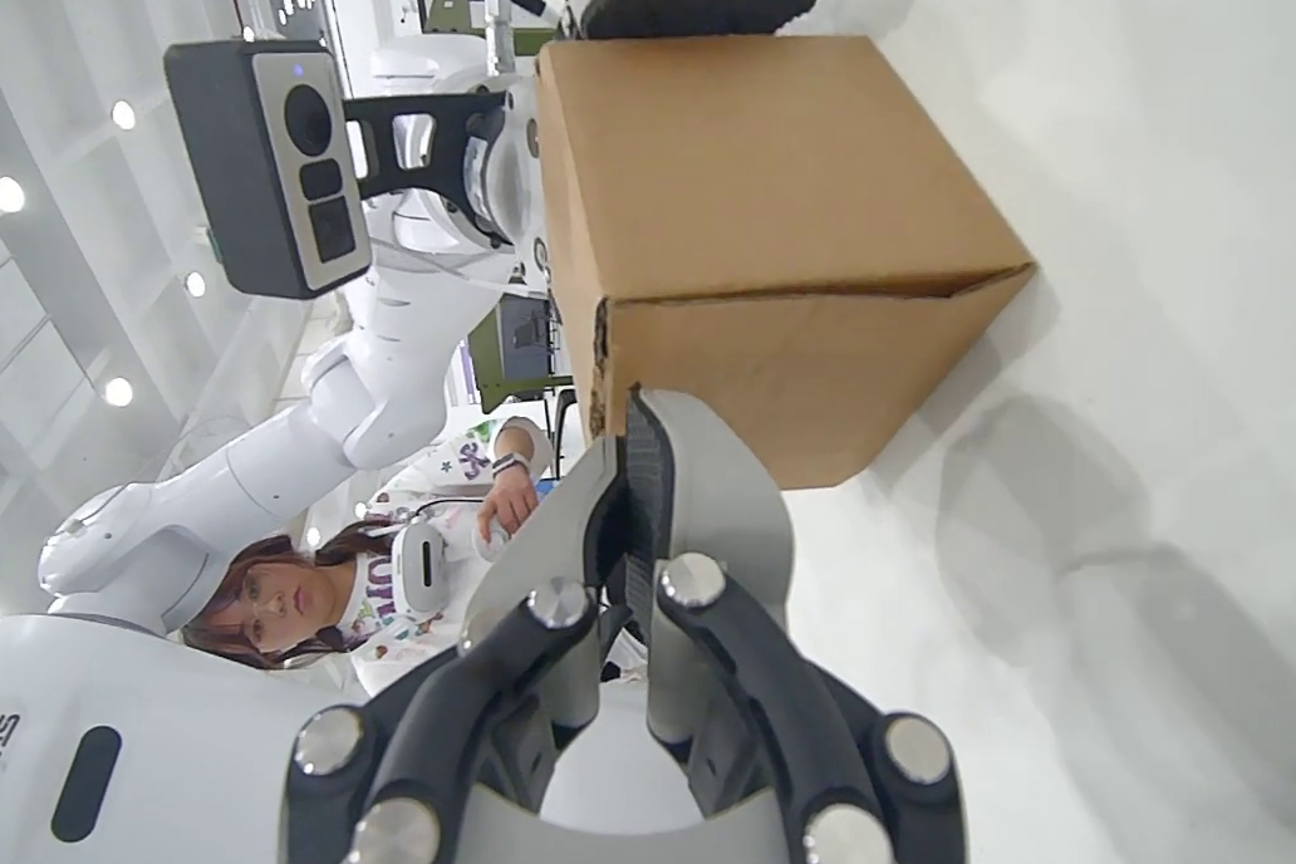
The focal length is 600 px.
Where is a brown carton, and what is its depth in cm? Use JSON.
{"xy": [769, 235], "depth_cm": 10.6}
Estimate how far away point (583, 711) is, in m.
0.086
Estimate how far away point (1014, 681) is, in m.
0.124
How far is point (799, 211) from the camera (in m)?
0.110
